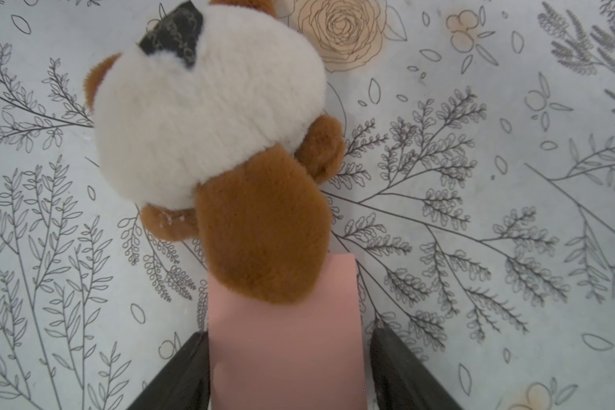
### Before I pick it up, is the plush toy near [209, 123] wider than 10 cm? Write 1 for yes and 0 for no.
0

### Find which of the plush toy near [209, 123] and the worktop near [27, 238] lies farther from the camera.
The worktop, by depth.

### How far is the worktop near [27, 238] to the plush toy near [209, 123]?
Straight line: 92 mm.

